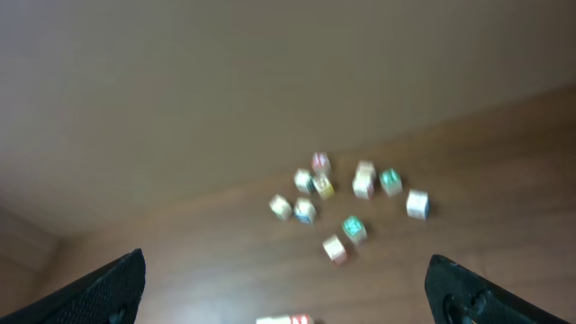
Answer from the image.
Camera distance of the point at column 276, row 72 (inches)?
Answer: around 22 inches
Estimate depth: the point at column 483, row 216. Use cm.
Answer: around 48 centimeters
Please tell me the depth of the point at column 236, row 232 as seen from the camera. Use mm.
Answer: around 671 millimeters
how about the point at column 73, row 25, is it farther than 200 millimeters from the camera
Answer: yes
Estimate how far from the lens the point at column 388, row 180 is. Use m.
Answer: around 0.56 meters
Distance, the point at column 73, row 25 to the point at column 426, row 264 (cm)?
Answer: around 70 centimeters
